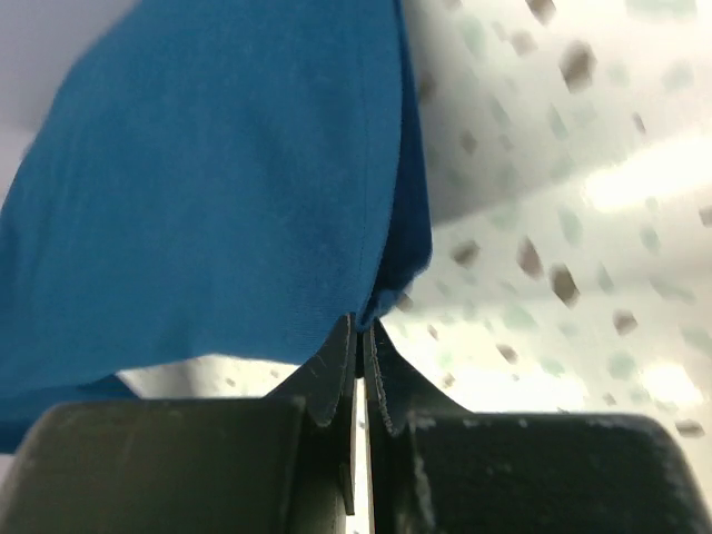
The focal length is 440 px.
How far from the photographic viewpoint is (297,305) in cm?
24.7

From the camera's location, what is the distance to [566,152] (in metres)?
0.23

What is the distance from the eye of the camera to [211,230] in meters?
0.30

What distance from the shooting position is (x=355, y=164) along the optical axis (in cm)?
24.2

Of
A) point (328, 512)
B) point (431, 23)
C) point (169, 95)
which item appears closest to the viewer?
point (328, 512)

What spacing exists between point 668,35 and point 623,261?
10.3cm

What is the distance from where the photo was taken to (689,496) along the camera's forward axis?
0.03 m

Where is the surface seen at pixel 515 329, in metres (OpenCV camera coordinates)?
(0.088, 0.033, 0.256)

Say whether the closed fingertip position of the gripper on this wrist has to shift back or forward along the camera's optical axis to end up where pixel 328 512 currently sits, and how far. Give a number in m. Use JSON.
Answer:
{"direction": "back", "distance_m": 0.088}

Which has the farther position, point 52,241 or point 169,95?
point 52,241

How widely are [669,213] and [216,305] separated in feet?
0.86

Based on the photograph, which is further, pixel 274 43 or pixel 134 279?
pixel 134 279

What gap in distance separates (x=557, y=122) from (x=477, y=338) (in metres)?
0.13

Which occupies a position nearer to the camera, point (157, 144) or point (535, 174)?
point (535, 174)

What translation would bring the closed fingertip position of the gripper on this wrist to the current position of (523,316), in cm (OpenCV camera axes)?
(9.3, 0.7, 10.3)

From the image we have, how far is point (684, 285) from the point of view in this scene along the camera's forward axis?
20.2 centimetres

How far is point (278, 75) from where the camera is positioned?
273 mm

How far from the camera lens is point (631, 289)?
21.6cm

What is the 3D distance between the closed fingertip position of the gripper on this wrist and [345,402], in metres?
0.07

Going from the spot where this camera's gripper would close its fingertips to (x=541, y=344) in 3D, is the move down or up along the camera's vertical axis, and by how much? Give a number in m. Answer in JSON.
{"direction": "down", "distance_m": 0.022}

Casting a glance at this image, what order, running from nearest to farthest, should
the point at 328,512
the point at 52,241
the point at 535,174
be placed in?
the point at 328,512, the point at 535,174, the point at 52,241

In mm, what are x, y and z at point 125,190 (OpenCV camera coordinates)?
(-193, -67, 350)

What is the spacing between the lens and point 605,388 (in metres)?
0.23

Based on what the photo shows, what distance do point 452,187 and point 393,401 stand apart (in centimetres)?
21.0

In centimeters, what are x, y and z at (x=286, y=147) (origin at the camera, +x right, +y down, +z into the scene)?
(-4.8, -7.7, 26.5)

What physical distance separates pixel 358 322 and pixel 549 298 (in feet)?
0.48

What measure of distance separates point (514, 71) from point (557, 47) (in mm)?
23
